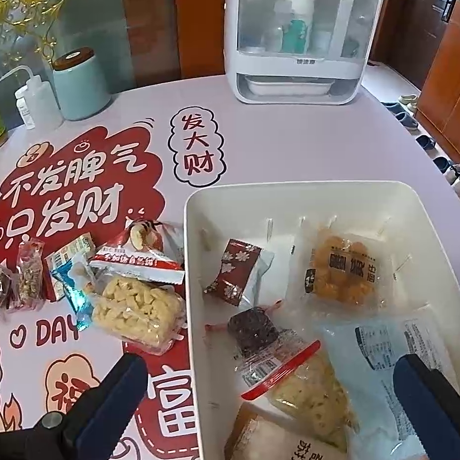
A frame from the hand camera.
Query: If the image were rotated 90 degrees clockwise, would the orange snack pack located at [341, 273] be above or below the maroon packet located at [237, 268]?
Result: below
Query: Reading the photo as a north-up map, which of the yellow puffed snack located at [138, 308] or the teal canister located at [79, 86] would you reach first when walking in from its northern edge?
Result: the teal canister
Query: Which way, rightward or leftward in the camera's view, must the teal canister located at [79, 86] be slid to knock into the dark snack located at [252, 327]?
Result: rightward
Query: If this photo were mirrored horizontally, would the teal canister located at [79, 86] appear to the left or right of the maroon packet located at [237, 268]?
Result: right
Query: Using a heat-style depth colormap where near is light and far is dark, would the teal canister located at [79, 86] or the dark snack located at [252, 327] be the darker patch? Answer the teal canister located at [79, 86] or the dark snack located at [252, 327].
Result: the teal canister
